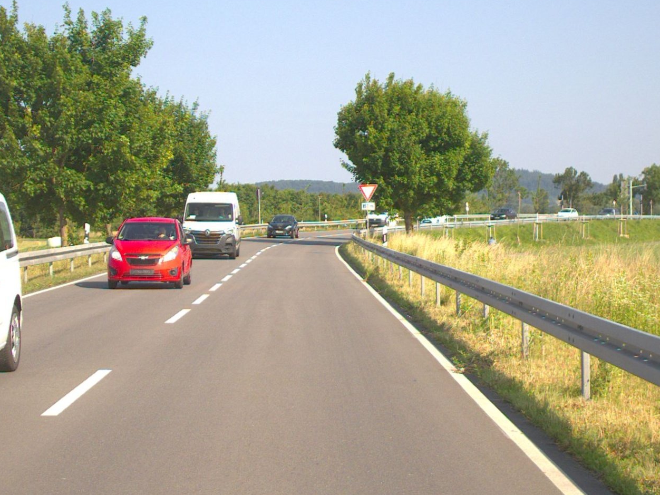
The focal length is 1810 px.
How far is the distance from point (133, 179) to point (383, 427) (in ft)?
185

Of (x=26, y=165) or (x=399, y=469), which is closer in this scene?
(x=399, y=469)

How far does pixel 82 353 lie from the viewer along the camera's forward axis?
767 inches

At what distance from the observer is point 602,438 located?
11986 mm

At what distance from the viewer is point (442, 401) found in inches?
590

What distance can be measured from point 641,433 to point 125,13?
198ft

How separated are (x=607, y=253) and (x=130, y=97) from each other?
135 feet

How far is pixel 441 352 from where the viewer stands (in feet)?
66.7

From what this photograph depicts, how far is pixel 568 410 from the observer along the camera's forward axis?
45.0ft

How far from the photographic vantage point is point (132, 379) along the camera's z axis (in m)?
16.8

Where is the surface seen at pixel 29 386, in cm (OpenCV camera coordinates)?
(-267, 123, 1606)

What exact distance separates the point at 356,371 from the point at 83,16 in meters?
55.6

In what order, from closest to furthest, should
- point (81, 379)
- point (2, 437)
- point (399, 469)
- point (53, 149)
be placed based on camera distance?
point (399, 469)
point (2, 437)
point (81, 379)
point (53, 149)

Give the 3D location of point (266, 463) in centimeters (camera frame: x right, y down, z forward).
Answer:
(-39, 133, 1117)

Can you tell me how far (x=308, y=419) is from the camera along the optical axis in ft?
44.9

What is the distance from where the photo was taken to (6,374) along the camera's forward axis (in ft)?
56.1

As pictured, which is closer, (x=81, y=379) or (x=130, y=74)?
(x=81, y=379)

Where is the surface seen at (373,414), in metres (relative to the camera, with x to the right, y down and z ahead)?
(0.34, 1.29, 14.08)

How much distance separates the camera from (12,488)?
10.1m

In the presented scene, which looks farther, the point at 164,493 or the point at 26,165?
the point at 26,165

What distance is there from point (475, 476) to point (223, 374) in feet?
22.0

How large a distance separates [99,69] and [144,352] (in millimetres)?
49918

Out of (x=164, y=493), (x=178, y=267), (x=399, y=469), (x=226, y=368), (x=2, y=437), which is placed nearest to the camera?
(x=164, y=493)
